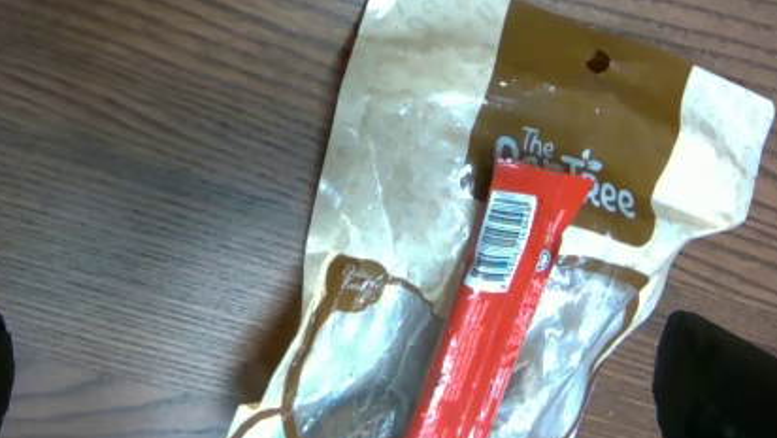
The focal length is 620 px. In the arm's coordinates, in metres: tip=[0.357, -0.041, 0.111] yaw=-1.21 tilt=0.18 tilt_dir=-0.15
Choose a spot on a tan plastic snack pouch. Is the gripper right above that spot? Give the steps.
Tan plastic snack pouch: pixel (417, 165)
Where the gripper would land: (292, 123)
Gap right in the image ≈ 0.042 m
Gap up in the image ≈ -0.011 m
Image right, in the arm's axes = (cos(yaw), sin(yaw)) = (cos(-1.21), sin(-1.21)) = (0.353, -0.936)
Image up, in the arm's axes = (-sin(yaw), cos(yaw)) = (0.936, 0.353)
Move = gap right · image right + gap up · image up = 0.042 · (0.353, -0.936) + (-0.011) · (0.936, 0.353) = (0.005, -0.043) m
Goal = tip + move = (0.357, -0.041) + (0.005, -0.043) = (0.362, -0.084) m
Distance to move = √(0.005² + (-0.043)²) = 0.043 m
Lined up (within 0.02 m)? 0.043 ≥ 0.02, so no
